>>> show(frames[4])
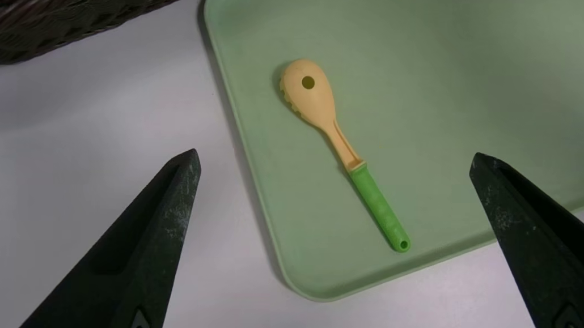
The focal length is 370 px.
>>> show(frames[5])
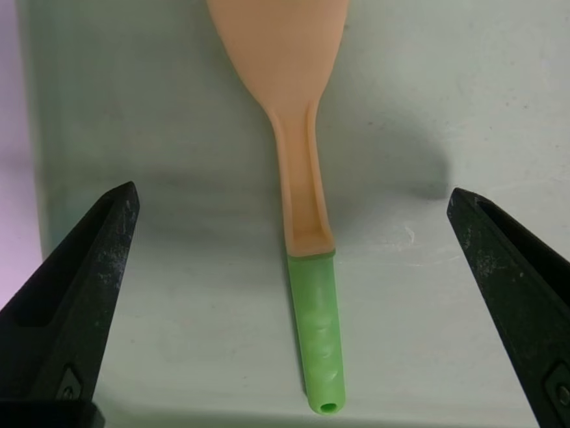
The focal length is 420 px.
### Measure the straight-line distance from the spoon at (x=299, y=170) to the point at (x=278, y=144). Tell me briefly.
~1.0 cm

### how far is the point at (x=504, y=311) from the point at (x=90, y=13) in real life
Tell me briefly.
About 12.8 cm.

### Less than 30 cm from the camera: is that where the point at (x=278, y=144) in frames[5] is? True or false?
True

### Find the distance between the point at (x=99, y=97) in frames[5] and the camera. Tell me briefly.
11.6 cm from the camera.

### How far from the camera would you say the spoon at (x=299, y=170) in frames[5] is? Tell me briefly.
Approximately 12.1 cm.

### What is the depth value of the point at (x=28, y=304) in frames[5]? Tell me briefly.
Depth: 7.6 cm.

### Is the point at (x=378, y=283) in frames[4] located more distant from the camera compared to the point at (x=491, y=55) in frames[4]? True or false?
False

